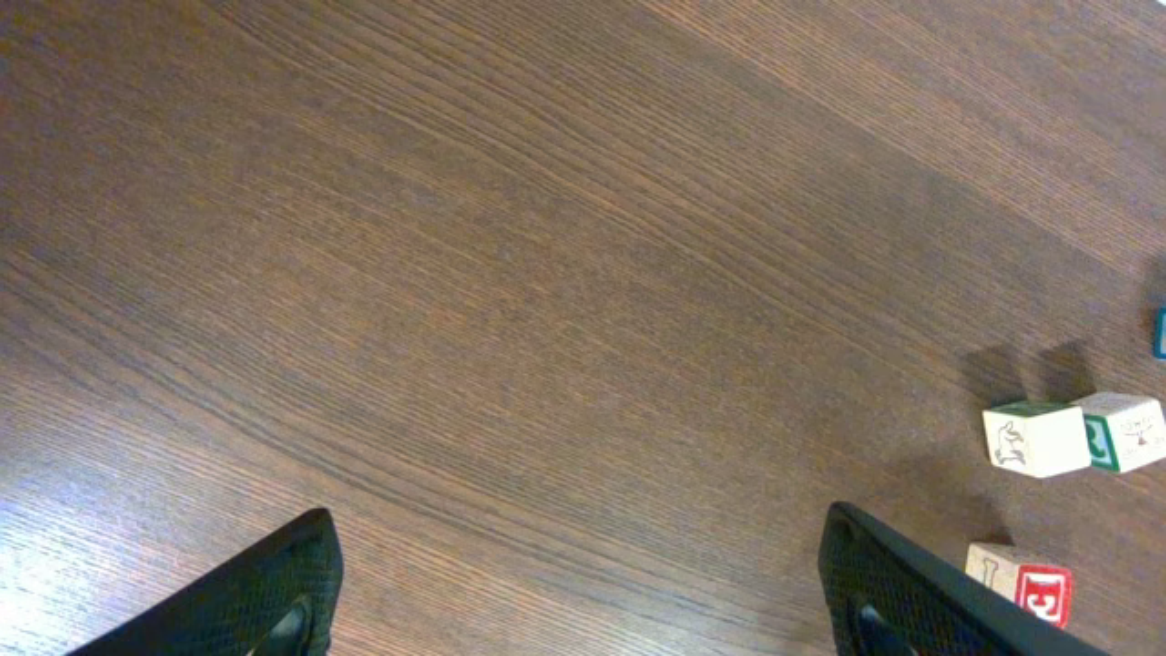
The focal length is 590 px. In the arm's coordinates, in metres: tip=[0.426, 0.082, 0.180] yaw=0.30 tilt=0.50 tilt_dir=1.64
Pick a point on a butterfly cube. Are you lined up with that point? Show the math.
Butterfly cube: pixel (1033, 429)
Spot straight below the gripper: (531, 410)
Gap right in the picture ≈ 0.243 m
Gap up in the picture ≈ -0.006 m
Picture right, in the arm's axes = (cos(yaw), sin(yaw)) = (cos(0.30), sin(0.30)) = (0.955, 0.296)
Picture up, in the arm's axes = (-sin(yaw), cos(yaw)) = (-0.296, 0.955)
Move = gap right · picture right + gap up · picture up = 0.243 · (0.955, 0.296) + (-0.006) · (-0.296, 0.955) = (0.234, 0.066) m
New position = tip + move = (0.426, 0.082) + (0.234, 0.066) = (0.660, 0.148) m
Length of the move = √(0.234² + 0.066²) = 0.243 m
Lined up (within 0.02 m)? 0.243 ≥ 0.02, so no
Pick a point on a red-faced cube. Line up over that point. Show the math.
Red-faced cube: pixel (1010, 571)
Spot straight below the gripper: (531, 410)
Gap right in the picture ≈ 0.235 m
Gap up in the picture ≈ -0.076 m
Picture right, in the arm's axes = (cos(yaw), sin(yaw)) = (cos(0.30), sin(0.30)) = (0.955, 0.296)
Picture up, in the arm's axes = (-sin(yaw), cos(yaw)) = (-0.296, 0.955)
Move = gap right · picture right + gap up · picture up = 0.235 · (0.955, 0.296) + (-0.076) · (-0.296, 0.955) = (0.247, -0.003) m
New position = tip + move = (0.426, 0.082) + (0.247, -0.003) = (0.673, 0.079) m
Length of the move = √(0.247² + (-0.003)²) = 0.247 m
Lined up before moving (within 0.02 m)? 0.247 ≥ 0.02, so no
